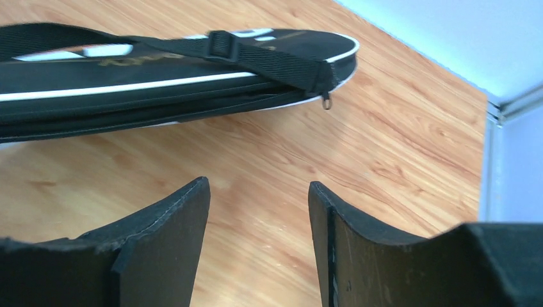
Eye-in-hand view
- With the camera's rightward direction counted as positive, is the sideways correction the gripper needs to line up with the black webbing strap @ column 27, row 38 negative or positive?
- negative
- If the robot turns its camera a little to the left, does the bag @ column 123, row 82 move toward the middle of the view?
- yes
